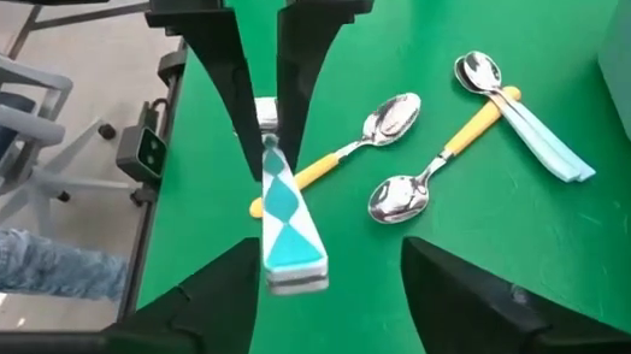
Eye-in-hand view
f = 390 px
If a robot cleared objects in order of distance from the camera, nearest first, would the light-blue-handled spoon at [531, 116] be cleared before the teal-and-white patterned handle at [290, 224]?
no
Suppose the teal-and-white patterned handle at [290, 224] and the light-blue-handled spoon at [531, 116] swapped spots. In the image, which side of the teal-and-white patterned handle at [290, 224] would the light-blue-handled spoon at [531, 116] then be on: left or right?
left
If this photo were rotated 90 degrees clockwise, would the light-blue-handled spoon at [531, 116] end up above or below the teal-and-white patterned handle at [290, 224]?
below
If rows were numbered upward starting from the bottom edge, which of the light-blue-handled spoon at [531, 116] or the teal-and-white patterned handle at [290, 224] would be in a higher-numbered row?
the light-blue-handled spoon
